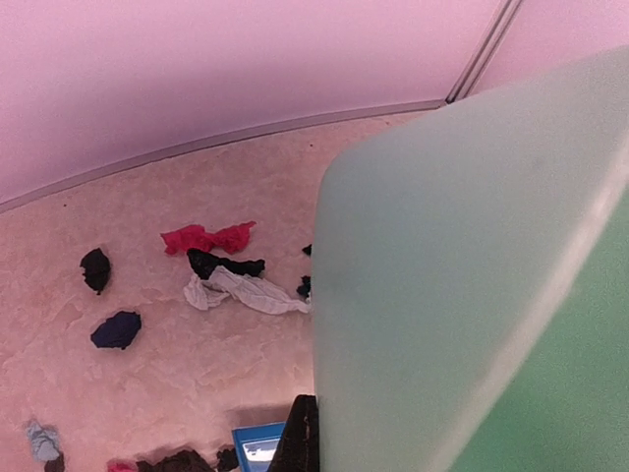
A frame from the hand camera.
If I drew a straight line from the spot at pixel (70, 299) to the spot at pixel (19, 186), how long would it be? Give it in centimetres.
approximately 23 centimetres

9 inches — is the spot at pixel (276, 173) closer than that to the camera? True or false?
false

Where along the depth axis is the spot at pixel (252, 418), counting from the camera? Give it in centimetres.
approximately 33 centimetres

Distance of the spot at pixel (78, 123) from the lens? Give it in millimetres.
approximately 378 millimetres

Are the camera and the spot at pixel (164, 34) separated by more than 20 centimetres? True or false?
true

